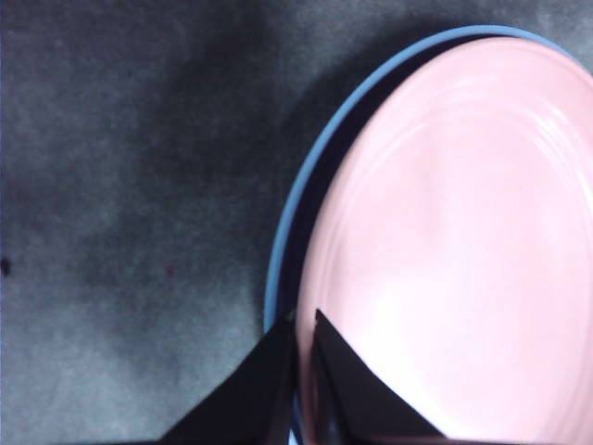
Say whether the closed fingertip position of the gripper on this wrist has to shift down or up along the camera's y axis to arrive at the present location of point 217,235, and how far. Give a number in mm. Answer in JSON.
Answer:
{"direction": "up", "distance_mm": 26}

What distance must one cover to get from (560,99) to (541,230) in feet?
0.194

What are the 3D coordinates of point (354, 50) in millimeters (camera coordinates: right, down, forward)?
(19, -63, 155)

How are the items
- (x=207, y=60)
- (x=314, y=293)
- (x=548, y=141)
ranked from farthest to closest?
(x=548, y=141) → (x=207, y=60) → (x=314, y=293)

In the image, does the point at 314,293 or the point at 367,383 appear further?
the point at 314,293

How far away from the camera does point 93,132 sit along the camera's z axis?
120 millimetres

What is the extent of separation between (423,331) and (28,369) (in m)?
0.135

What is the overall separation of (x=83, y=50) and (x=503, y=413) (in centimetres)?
21.2

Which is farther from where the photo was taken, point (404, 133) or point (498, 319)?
point (498, 319)

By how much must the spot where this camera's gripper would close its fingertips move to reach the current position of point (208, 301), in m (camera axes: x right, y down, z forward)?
(-0.032, -0.004, 0.015)

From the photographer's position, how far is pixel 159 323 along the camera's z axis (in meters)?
0.132

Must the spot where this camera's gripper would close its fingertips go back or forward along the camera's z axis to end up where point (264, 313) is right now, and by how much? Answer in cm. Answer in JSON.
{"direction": "forward", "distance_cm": 2.1}

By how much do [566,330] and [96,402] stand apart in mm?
204

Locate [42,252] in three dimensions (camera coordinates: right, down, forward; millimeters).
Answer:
(-72, 8, 116)

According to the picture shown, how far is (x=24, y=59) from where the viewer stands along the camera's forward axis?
0.365 ft

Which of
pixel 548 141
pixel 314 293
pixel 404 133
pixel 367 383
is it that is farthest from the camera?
pixel 548 141

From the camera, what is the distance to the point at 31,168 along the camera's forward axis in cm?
11.4

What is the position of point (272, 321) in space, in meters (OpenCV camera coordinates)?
(-0.010, 0.032, 0.136)

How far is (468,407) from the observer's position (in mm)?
177

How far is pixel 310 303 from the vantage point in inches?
4.20

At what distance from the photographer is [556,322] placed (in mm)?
203

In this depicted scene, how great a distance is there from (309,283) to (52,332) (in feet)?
0.244

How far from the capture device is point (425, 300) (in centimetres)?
17.0

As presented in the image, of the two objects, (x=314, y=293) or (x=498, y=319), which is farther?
(x=498, y=319)

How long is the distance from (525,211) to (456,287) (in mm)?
52

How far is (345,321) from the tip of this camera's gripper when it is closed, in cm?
3.2

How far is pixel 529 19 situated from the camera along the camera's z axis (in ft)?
0.644
